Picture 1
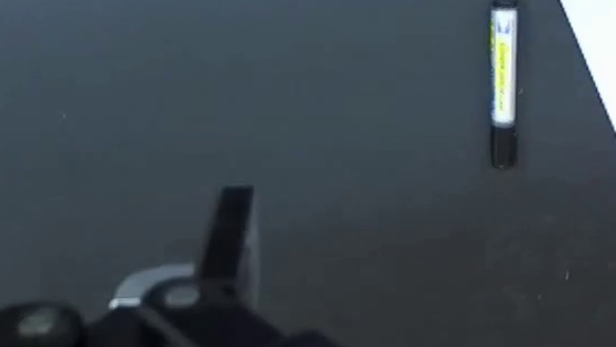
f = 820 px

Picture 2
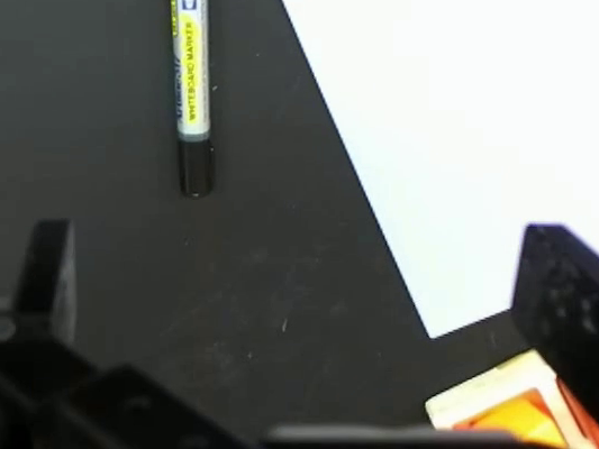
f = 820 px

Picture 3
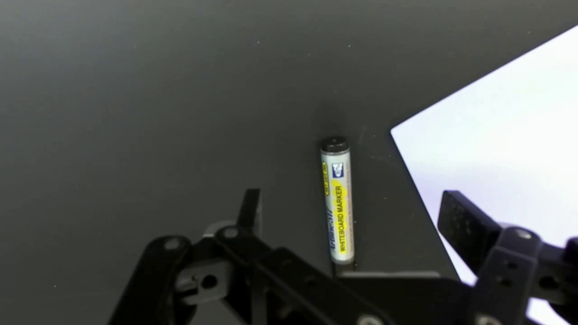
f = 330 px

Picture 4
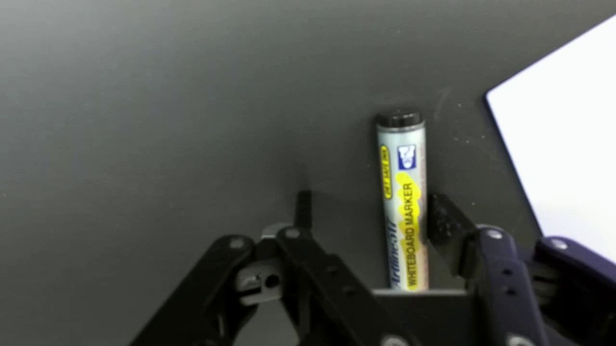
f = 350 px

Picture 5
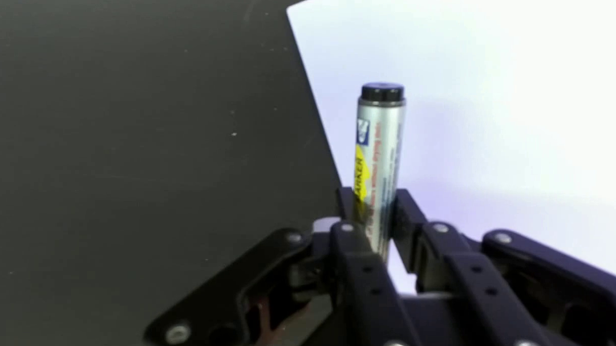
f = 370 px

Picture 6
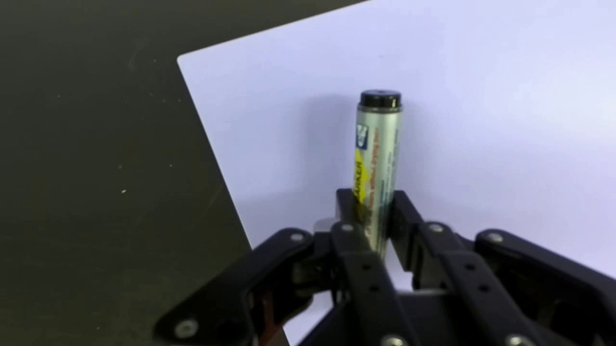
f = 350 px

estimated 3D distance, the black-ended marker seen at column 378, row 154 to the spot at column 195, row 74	4in
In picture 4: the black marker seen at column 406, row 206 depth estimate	6in
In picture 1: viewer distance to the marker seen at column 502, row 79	23in
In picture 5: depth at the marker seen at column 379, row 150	6in
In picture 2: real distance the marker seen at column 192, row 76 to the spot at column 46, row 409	13in
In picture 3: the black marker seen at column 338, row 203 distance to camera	9in
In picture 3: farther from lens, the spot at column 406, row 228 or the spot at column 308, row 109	the spot at column 406, row 228
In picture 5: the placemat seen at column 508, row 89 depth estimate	8in
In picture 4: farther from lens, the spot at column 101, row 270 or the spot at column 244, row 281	the spot at column 101, row 270
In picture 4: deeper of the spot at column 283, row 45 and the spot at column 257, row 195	the spot at column 257, row 195
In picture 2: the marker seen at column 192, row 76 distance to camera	16in
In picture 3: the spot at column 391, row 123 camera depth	9in
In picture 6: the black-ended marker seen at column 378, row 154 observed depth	6in
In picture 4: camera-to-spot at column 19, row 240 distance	7in
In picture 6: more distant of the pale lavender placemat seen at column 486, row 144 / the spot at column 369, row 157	the pale lavender placemat seen at column 486, row 144
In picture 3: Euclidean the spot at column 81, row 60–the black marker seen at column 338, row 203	7in
